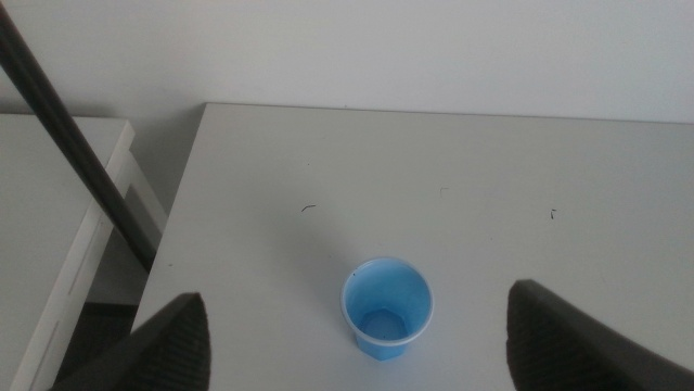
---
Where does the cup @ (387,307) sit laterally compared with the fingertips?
My estimate is 3.4 cm right.
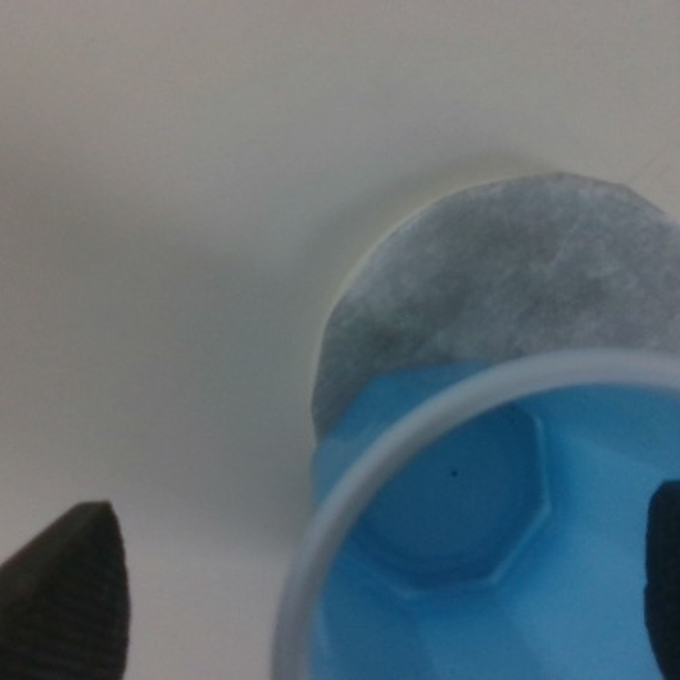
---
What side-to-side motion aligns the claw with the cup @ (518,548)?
Probably 3.0 cm right.
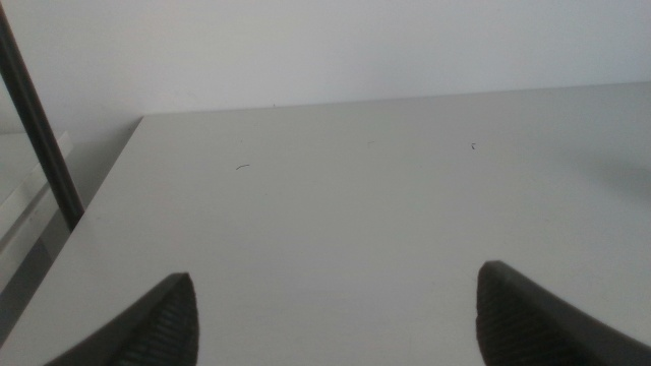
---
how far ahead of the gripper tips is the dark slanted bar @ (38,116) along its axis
Estimated 29.3 cm.
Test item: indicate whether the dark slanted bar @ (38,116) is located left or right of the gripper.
Left, I think.
